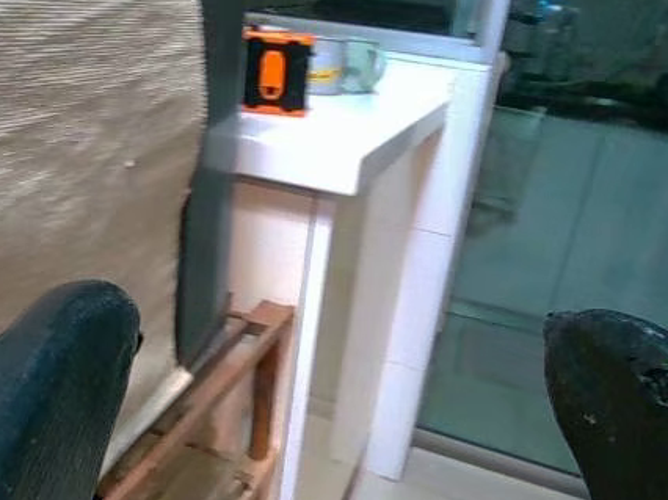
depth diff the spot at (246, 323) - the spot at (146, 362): 0.230 m
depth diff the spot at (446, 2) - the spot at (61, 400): 1.023 m
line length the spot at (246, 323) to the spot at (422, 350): 0.664 m
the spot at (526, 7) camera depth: 1.091 m
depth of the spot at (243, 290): 0.673 m
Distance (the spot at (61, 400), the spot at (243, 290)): 0.610 m
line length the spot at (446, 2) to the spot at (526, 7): 0.132 m
